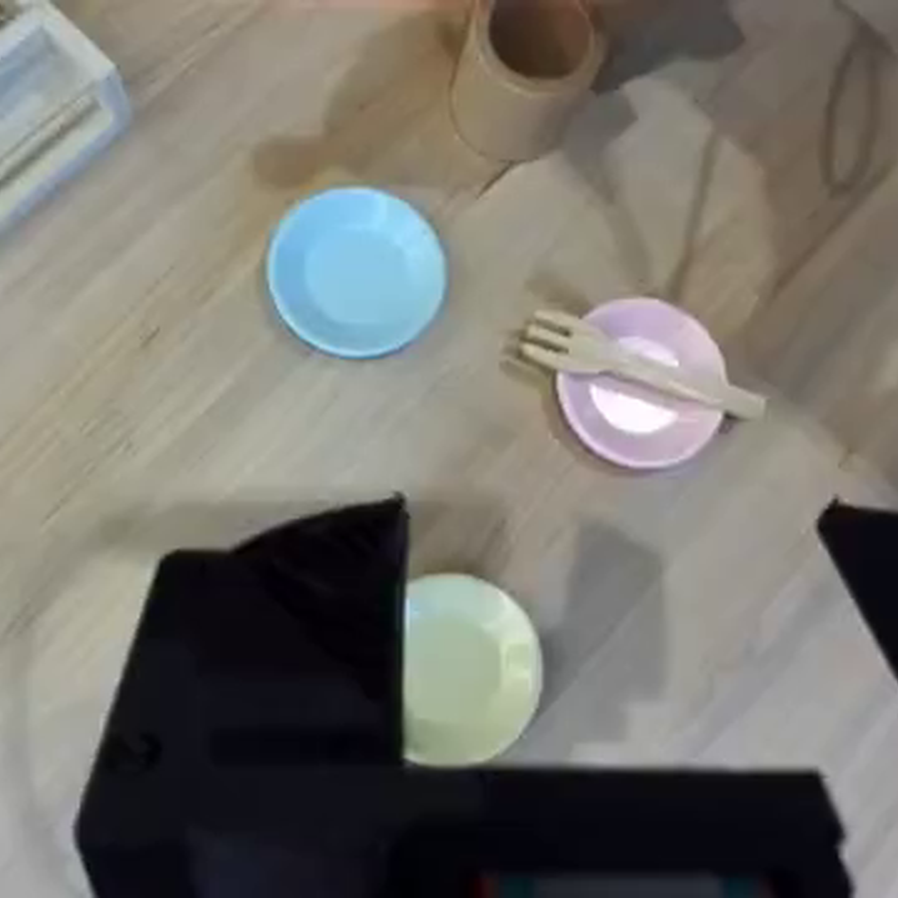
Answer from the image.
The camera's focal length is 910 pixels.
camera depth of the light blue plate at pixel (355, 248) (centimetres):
41
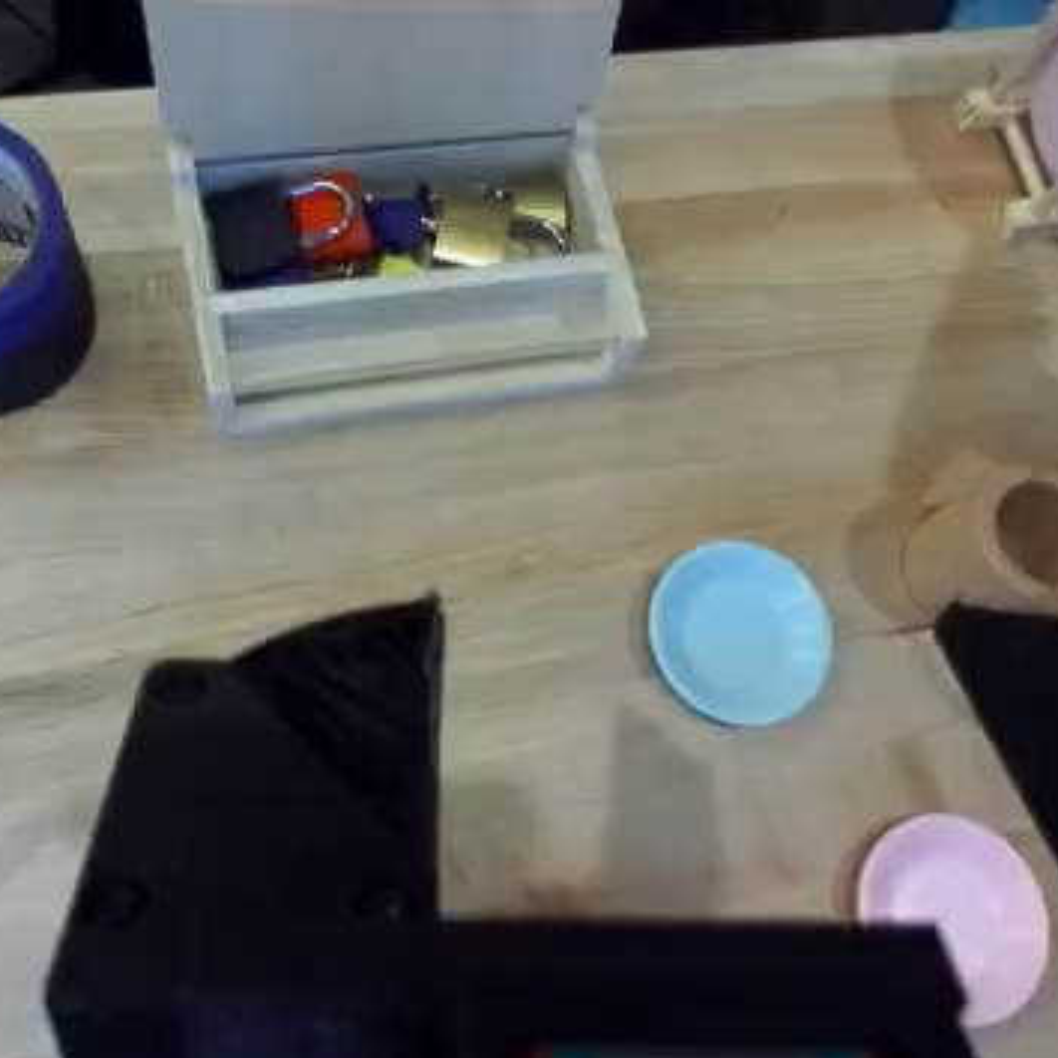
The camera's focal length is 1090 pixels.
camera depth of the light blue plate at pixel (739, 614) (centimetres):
46
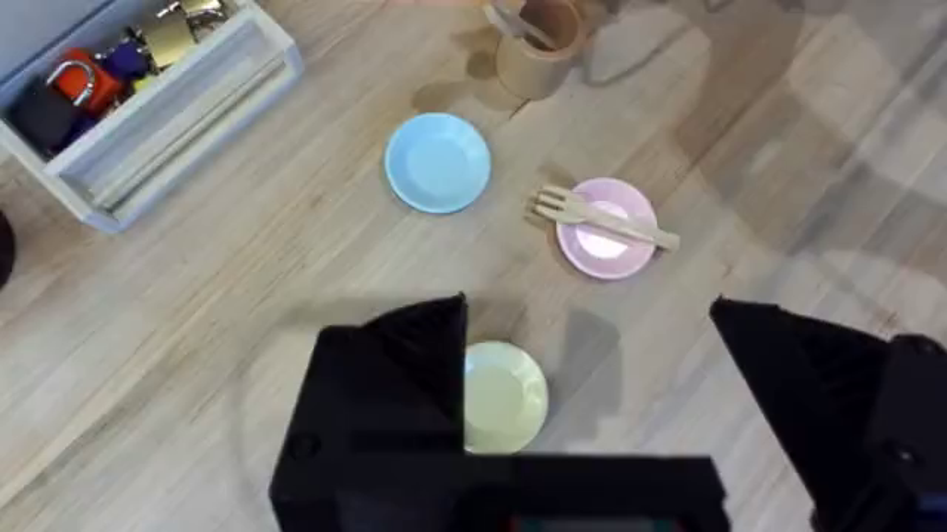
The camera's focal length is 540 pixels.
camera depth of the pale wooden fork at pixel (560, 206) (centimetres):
40
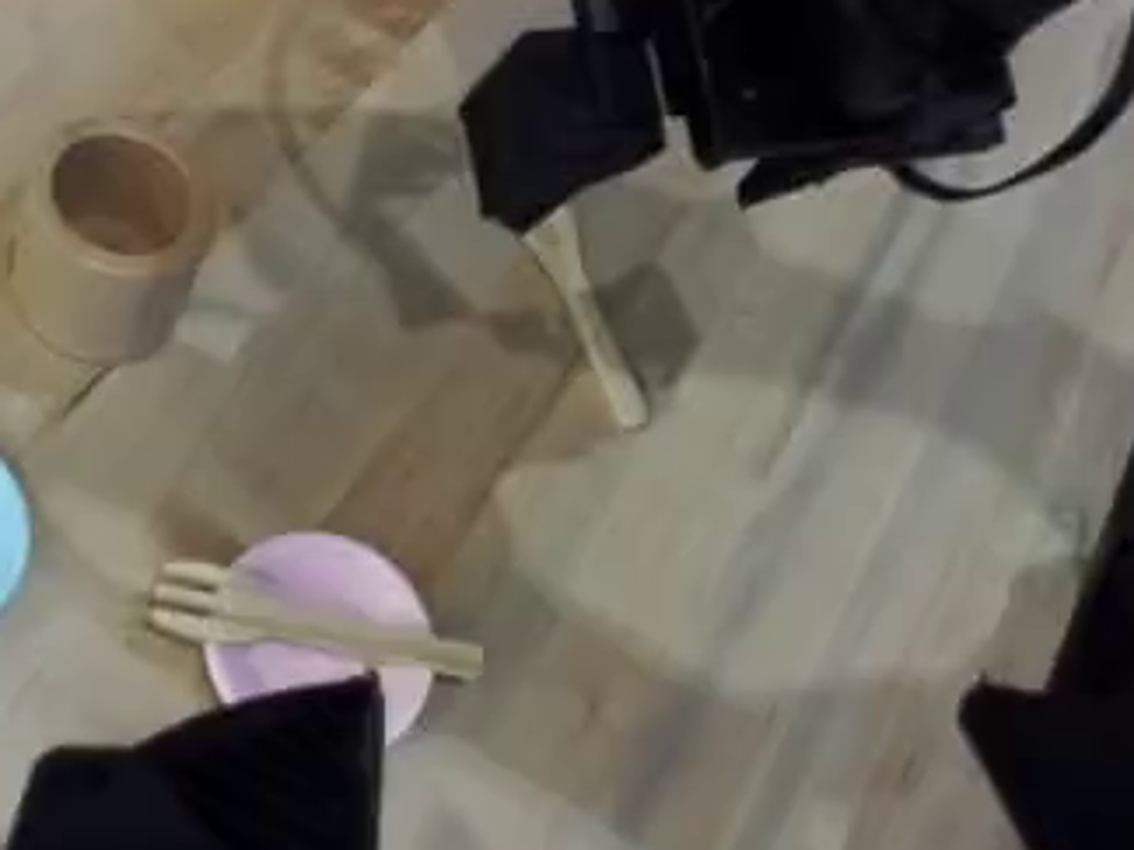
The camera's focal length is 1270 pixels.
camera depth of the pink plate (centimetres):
43
